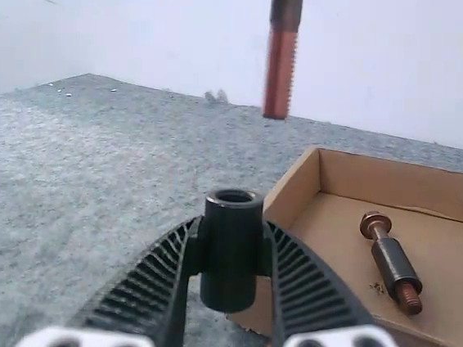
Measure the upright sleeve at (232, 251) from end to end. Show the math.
Physical span ≈ 3.9 cm
Endpoints: (229, 189), (236, 311)
Span in the image = √((236 − 229)² + (311 − 189)²) = 122 px
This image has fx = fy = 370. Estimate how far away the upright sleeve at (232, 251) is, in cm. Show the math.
Depth = focal length × physical span ÷ span in the image = 370 × 3.9 ÷ 122 = 11.8 cm
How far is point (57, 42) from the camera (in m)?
0.67
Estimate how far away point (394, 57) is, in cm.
39.3
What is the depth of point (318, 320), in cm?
8.0
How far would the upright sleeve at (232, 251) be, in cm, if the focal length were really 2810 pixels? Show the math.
Depth = focal length × physical span ÷ span in the image = 2810 × 3.9 ÷ 122 = 89.8 cm
